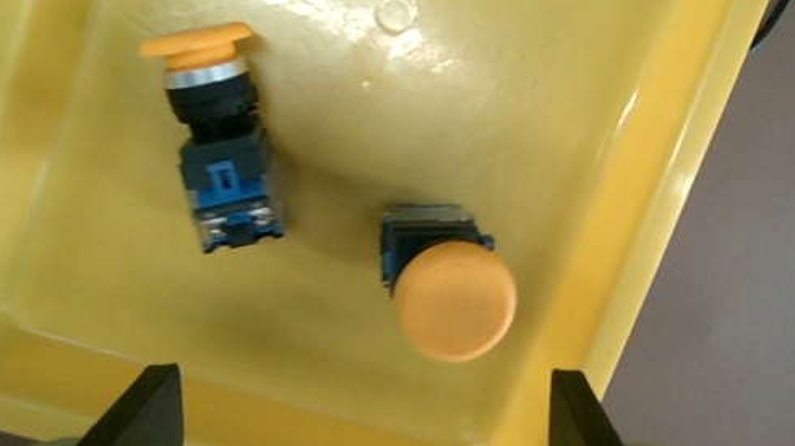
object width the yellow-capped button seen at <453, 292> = 3.7 centimetres
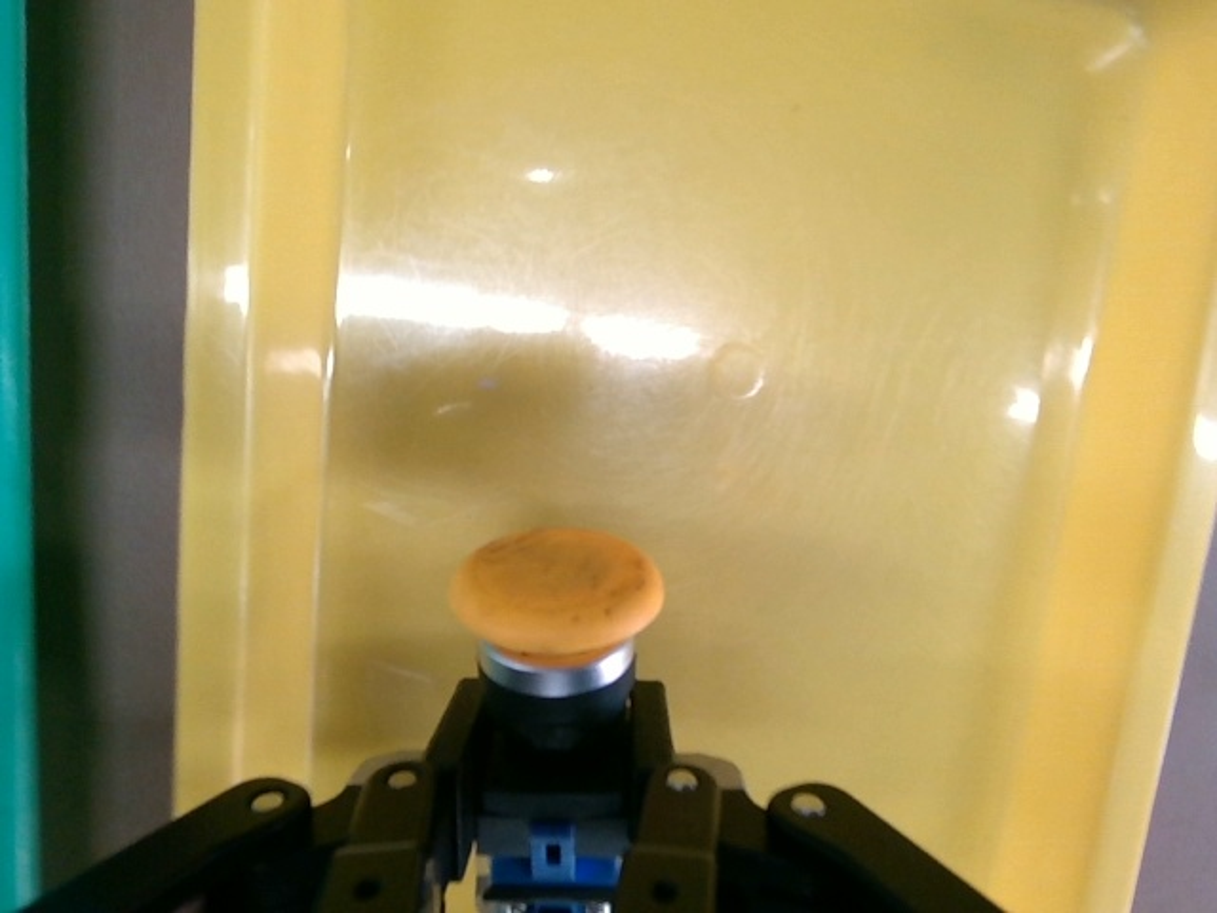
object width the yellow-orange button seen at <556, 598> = 4.0 centimetres
